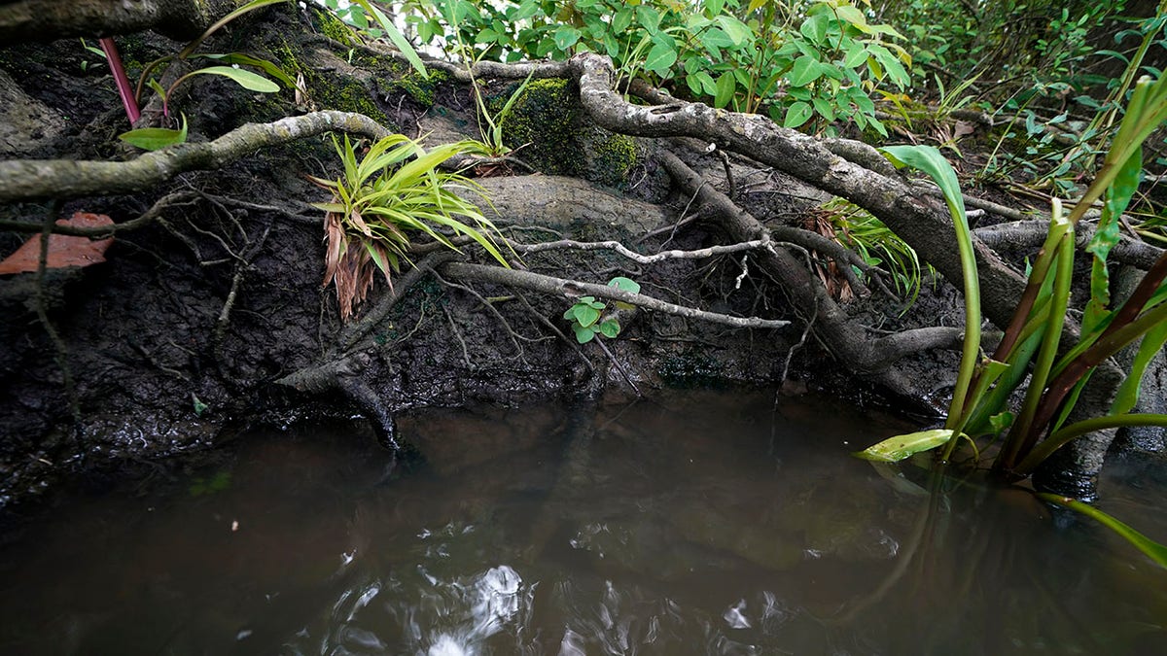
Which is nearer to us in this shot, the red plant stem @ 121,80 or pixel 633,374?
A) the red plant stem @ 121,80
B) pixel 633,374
A
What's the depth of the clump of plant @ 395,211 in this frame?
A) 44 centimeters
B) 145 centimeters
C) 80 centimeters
C
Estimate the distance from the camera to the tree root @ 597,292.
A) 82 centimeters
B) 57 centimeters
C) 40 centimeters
A
